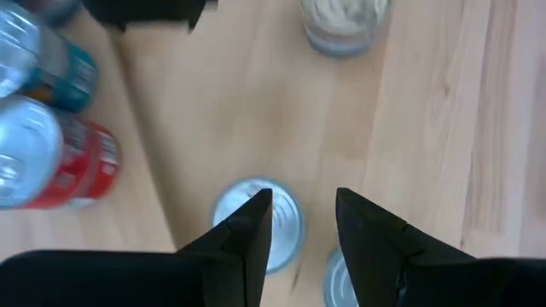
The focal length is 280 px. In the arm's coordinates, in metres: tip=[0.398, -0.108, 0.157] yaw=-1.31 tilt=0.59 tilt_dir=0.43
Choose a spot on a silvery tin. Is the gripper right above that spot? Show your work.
Silvery tin: at (286, 225)
Where the gripper would land: (306, 214)
Error right in the image ≈ -0.017 m
Error up in the image ≈ -0.010 m
Image right, in the arm's axes = (cos(yaw), sin(yaw)) = (cos(-1.31), sin(-1.31)) = (0.258, -0.966)
Image up, in the arm's axes = (-sin(yaw), cos(yaw)) = (0.966, 0.258)
Move = error right * image right + error up * image up = -0.017 * (0.258, -0.966) + (-0.010) * (0.966, 0.258) = (-0.014, 0.014) m
Target = tip + move = (0.398, -0.108) + (-0.014, 0.014) = (0.384, -0.094) m
Length of the move = sqrt((-0.014)^2 + 0.014^2) = 0.01980 m
Lined up (within 0.02 m)? 0.01980 < 0.02, so yes
